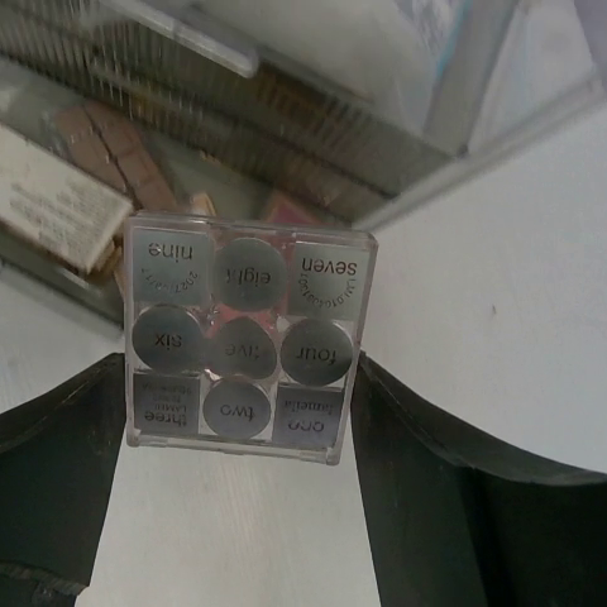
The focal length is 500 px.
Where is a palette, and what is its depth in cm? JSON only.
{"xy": [244, 310], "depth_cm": 12.0}
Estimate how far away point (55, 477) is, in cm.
9.2
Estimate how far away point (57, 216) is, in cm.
26.6
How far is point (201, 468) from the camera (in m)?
0.31
